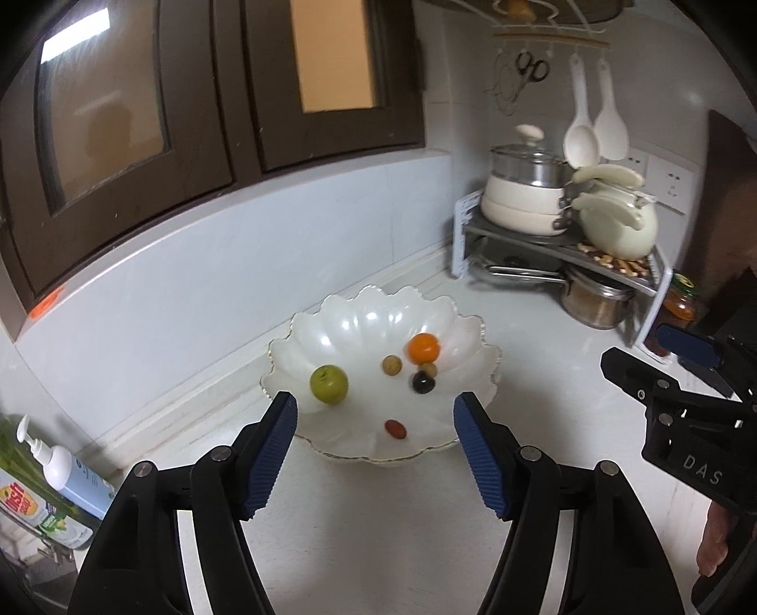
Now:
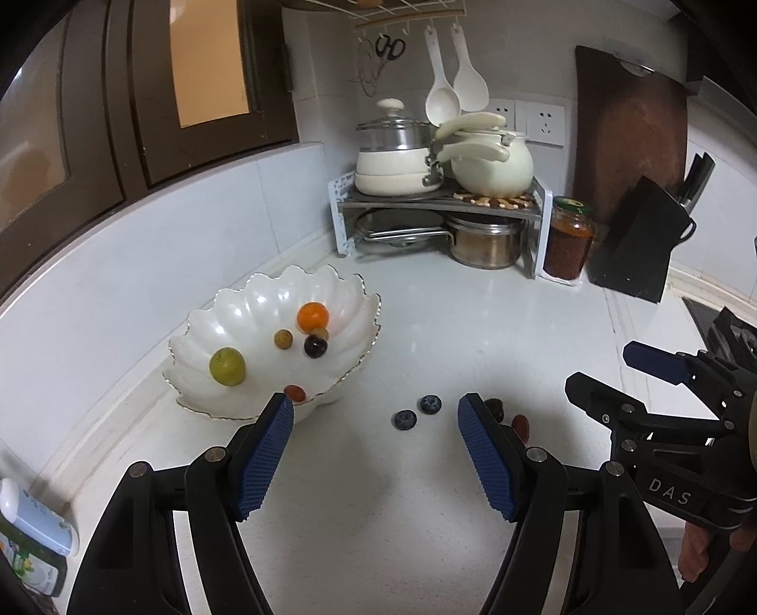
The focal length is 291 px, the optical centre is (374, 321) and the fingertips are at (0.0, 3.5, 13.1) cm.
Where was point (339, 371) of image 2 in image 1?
[445, 415]
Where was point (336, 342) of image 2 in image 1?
[444, 382]
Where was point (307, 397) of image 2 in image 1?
[408, 436]
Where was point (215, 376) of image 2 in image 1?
[314, 390]
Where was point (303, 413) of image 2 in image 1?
[405, 452]
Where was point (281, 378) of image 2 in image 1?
[382, 408]
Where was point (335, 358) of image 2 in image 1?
[442, 400]
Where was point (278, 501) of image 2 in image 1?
[350, 532]
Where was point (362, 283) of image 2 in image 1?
[482, 328]
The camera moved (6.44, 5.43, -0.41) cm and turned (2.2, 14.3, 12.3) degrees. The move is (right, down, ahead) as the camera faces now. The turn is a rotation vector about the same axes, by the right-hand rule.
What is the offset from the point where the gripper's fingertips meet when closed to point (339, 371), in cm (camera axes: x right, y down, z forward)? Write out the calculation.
Match in image 1: (445, 415)
Lens distortion: too large to triangulate
Estimated depth ≈ 34.2 cm
Right of the camera ≈ -4.2 cm
Down from the camera ≈ 6.0 cm
Offset = (right, down, depth) − fingertips = (-4.2, 6.0, 34.2) − (0.0, 3.5, 13.1) = (-4.2, 2.5, 21.1) cm
Would the fingertips close on that exact spot? no
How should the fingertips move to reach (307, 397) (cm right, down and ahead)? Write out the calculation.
Match in image 1: (408, 436)
Lens distortion: too large to triangulate
Estimated depth ≈ 31.8 cm
Right of the camera ≈ -7.7 cm
Down from the camera ≈ 8.7 cm
Offset = (right, down, depth) − fingertips = (-7.7, 8.7, 31.8) − (0.0, 3.5, 13.1) = (-7.7, 5.2, 18.7) cm
Would the fingertips close on that exact spot? no
